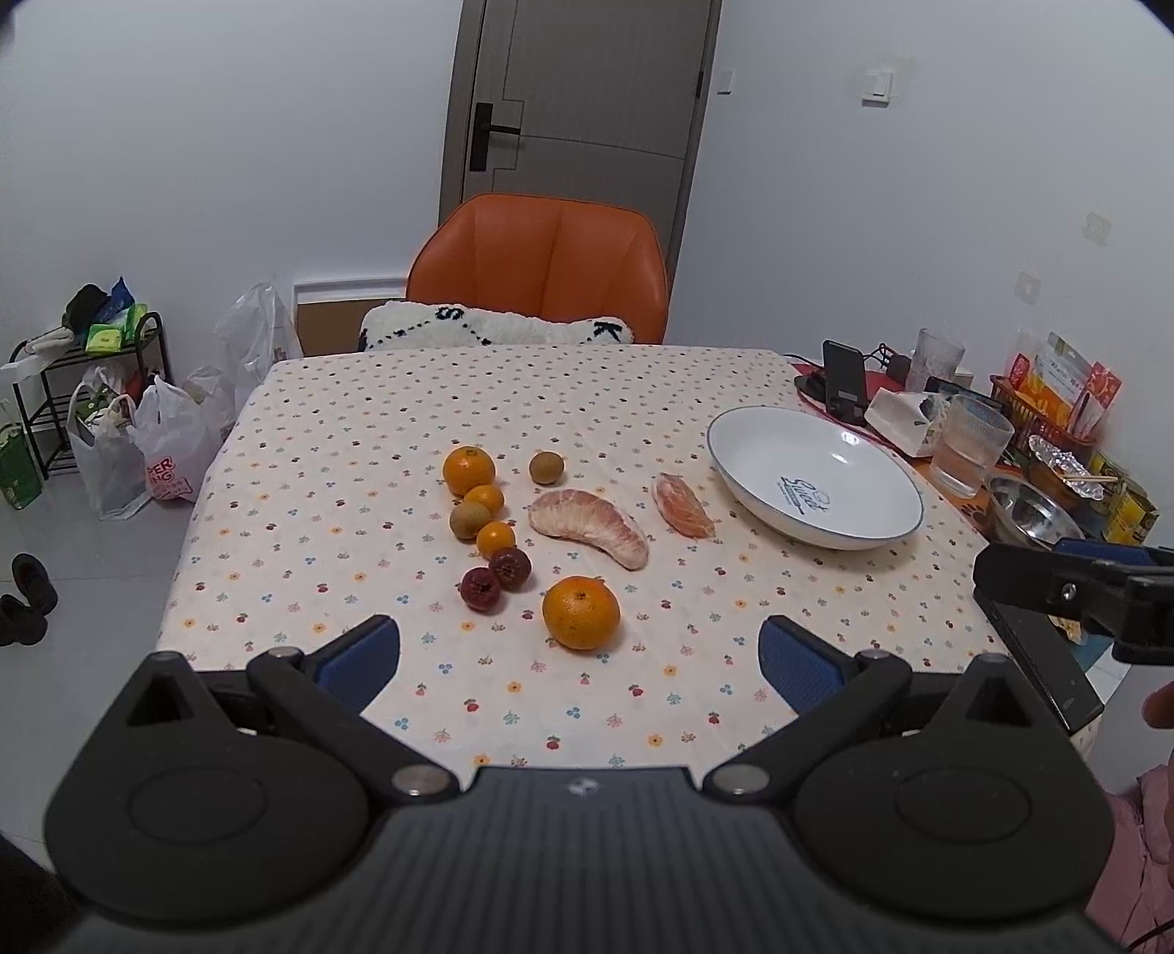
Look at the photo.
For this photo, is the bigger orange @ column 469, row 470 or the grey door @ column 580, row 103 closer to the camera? The bigger orange.
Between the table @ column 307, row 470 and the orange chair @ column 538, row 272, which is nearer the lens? The table.
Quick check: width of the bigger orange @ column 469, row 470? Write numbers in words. Four centimetres.
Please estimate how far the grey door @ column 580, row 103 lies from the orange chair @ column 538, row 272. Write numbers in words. One hundred two centimetres.
